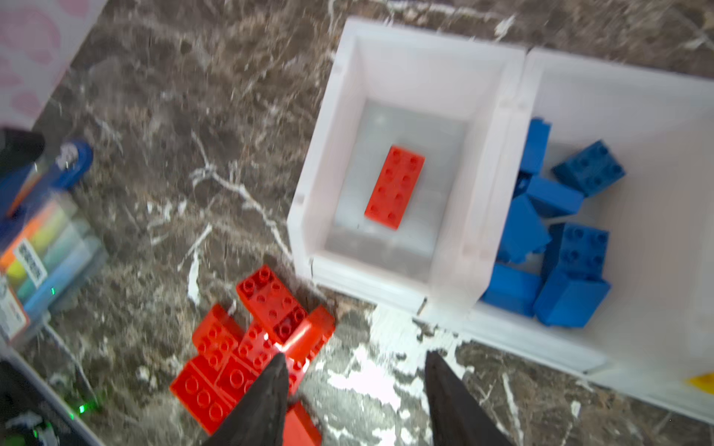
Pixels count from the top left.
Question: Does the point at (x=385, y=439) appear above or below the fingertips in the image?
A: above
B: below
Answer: B

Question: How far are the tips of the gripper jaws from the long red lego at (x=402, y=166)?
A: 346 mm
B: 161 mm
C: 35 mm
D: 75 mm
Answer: B

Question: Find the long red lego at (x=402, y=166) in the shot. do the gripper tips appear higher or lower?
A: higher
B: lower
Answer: B

